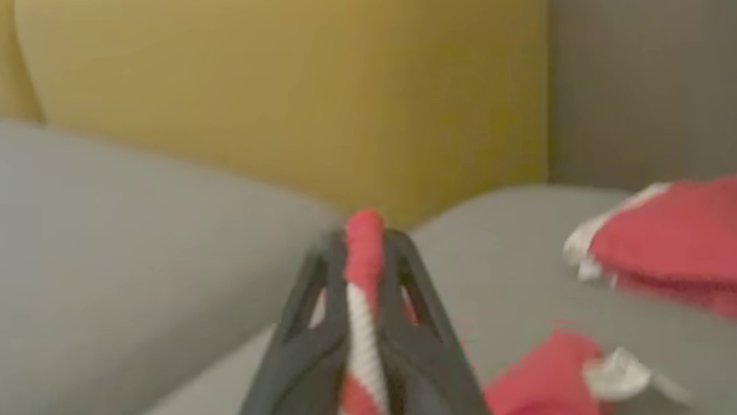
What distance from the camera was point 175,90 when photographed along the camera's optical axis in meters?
0.916

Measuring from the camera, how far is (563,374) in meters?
0.280

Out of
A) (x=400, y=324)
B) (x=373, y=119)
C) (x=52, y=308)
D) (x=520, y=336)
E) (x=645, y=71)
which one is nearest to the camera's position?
(x=400, y=324)

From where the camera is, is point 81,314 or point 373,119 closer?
point 81,314

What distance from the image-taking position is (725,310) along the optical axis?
35.6 cm

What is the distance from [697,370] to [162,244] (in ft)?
1.530

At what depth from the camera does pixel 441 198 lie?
68.7 centimetres

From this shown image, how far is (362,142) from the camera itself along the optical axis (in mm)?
678

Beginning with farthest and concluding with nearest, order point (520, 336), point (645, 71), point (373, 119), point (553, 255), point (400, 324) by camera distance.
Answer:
point (645, 71) → point (373, 119) → point (553, 255) → point (520, 336) → point (400, 324)

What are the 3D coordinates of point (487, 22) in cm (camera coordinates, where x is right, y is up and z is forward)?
(13.0, 20.2, 66.2)

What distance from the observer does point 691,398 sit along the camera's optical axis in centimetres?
30.1

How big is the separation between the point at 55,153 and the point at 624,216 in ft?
2.784

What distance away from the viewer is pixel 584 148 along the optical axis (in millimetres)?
833

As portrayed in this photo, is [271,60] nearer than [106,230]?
No

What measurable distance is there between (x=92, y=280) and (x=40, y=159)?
0.458m

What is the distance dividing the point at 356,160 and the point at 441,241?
0.697 ft

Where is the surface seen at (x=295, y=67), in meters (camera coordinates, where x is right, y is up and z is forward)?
(-0.086, 0.164, 0.706)

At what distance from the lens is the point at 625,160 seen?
805 mm

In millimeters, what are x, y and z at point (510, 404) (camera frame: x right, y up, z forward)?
(61, -85, 263)

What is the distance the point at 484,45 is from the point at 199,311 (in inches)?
16.11

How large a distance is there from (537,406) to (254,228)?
16.28 inches

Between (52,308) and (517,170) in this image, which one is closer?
(52,308)

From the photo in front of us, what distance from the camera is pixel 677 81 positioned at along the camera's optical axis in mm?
728
